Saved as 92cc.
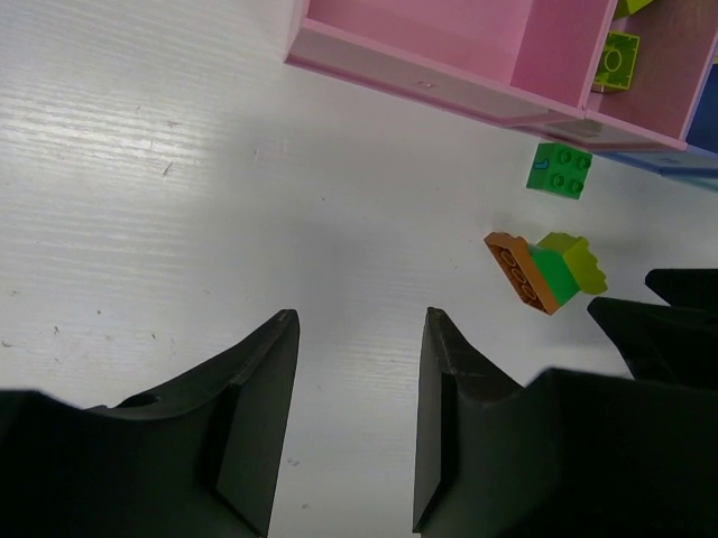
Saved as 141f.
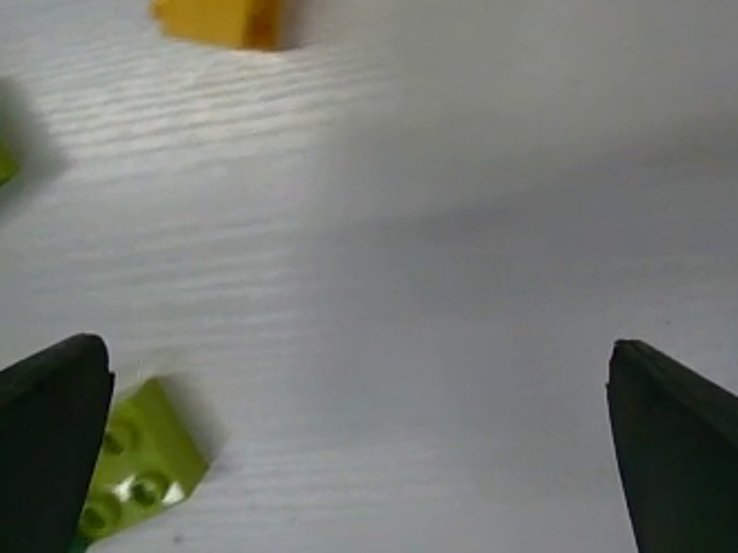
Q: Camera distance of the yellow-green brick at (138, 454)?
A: Approximately 230mm.
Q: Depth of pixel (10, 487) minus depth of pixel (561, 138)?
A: Approximately -104mm.
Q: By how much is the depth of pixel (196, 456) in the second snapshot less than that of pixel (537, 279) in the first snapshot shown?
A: 47mm.
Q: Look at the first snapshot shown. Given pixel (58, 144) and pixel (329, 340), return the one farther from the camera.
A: Pixel (329, 340).
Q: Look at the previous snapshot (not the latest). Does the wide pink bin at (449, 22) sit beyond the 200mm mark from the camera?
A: Yes.
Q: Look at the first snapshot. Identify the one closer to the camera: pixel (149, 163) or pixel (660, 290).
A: Pixel (149, 163).
